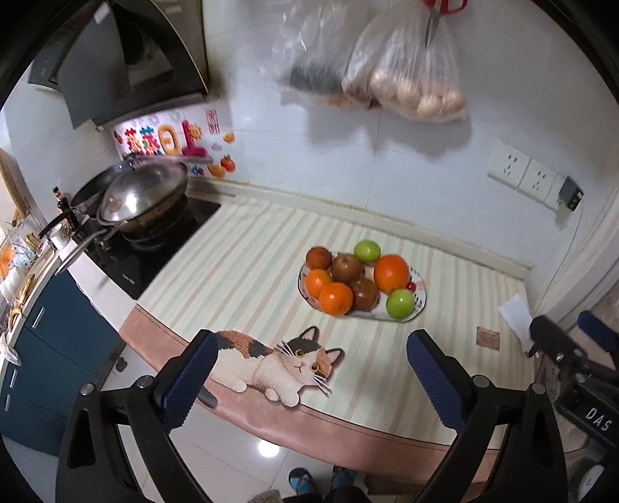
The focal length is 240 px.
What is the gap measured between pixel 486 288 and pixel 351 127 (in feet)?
1.718

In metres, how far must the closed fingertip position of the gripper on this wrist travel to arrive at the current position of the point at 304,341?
0.321

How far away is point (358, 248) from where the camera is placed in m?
0.493

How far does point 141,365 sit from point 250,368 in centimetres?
118.1

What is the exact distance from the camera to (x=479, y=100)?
290mm

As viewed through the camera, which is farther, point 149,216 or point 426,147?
point 149,216

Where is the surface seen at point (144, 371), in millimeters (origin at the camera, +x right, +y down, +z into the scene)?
(-970, 633, 1022)

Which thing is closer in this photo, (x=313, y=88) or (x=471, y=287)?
(x=313, y=88)

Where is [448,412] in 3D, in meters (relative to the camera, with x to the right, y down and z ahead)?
(0.052, 0.056, 0.065)

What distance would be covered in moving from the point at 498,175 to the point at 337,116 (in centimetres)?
38.7

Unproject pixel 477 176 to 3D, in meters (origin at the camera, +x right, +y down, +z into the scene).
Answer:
(0.370, -0.192, 0.408)

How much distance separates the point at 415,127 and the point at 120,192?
2.413ft

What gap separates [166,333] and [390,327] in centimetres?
47.1

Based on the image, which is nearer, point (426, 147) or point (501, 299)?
point (426, 147)

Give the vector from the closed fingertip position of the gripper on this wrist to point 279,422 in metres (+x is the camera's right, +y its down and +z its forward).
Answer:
(-0.052, 0.232, 0.199)

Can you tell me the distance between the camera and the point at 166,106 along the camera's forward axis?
0.452m

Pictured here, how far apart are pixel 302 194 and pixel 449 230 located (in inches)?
16.54

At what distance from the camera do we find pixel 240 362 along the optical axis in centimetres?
39.9

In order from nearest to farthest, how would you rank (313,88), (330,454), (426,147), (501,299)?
(330,454) → (313,88) → (426,147) → (501,299)

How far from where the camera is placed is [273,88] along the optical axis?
1.453ft

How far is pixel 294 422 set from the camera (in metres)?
0.330

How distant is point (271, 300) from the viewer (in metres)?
0.490

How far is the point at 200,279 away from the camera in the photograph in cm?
52.5

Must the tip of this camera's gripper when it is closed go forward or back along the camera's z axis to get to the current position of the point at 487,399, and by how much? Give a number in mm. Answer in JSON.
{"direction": "back", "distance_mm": 76}

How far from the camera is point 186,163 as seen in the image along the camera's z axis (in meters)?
0.731

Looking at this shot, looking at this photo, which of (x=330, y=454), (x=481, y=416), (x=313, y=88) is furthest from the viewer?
(x=313, y=88)

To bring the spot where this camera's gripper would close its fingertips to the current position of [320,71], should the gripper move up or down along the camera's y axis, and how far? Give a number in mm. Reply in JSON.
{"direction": "up", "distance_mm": 349}
